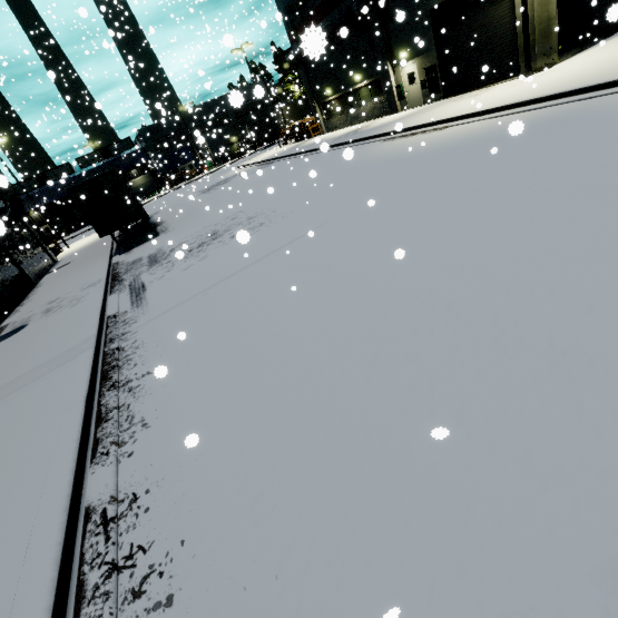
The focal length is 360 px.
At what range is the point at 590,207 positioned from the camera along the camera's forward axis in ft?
17.9

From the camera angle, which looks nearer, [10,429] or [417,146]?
[10,429]

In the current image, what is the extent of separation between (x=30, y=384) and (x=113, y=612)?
6.20 meters

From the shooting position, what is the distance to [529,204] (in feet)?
20.8

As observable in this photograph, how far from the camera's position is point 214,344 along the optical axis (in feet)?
20.7

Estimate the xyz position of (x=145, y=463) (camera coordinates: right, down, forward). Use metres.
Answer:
(-2.00, 1.89, 4.29)

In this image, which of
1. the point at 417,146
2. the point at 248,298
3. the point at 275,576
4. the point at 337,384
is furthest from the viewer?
the point at 417,146

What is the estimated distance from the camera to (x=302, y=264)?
8.05m

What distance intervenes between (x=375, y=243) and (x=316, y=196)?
6782 millimetres

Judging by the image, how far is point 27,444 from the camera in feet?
17.2

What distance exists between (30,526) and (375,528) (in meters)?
3.67

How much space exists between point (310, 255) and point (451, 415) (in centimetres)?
570

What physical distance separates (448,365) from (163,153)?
238 ft

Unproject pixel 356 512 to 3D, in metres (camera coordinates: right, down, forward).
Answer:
(0.39, 1.64, 2.81)

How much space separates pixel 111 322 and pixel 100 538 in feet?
23.4

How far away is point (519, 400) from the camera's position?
3.12m

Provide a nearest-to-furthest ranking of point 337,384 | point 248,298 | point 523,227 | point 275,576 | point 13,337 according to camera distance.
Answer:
point 275,576, point 337,384, point 523,227, point 248,298, point 13,337

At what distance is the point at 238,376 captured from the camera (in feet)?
16.8

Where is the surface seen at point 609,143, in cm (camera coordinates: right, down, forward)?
(607, -334, 729)

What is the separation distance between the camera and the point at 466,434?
3044mm

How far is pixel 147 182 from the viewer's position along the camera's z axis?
7145cm

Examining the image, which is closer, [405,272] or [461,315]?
[461,315]

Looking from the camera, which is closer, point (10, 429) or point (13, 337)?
point (10, 429)
